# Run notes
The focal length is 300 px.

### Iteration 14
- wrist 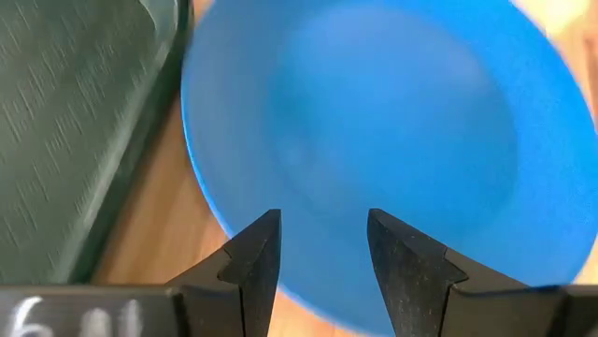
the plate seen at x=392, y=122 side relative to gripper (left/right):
right

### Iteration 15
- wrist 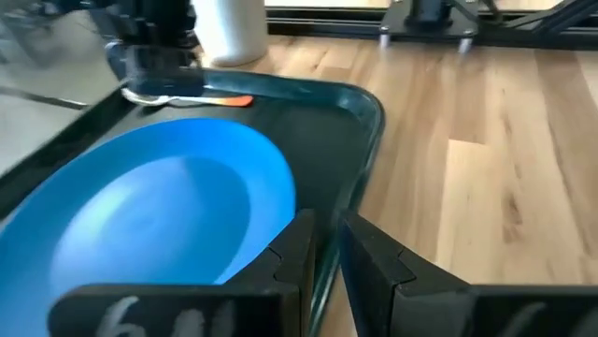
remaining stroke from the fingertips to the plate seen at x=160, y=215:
14.3 cm
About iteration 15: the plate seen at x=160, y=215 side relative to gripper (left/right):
left
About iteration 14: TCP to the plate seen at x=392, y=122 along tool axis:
8.1 cm

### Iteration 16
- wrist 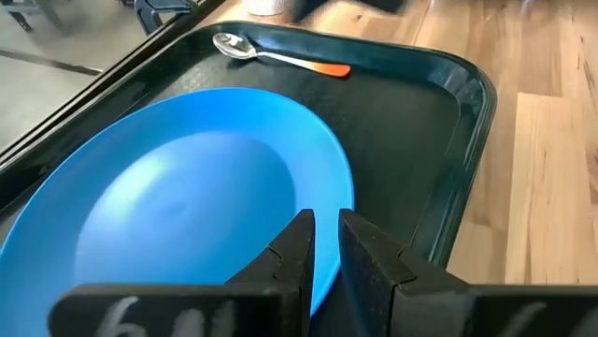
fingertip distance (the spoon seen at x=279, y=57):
28.9 cm
